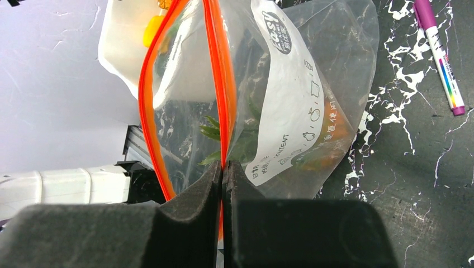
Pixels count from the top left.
Am I, at my fingertips, closer than 500 millimeters to the purple pen located at <438, 56>?

Yes.

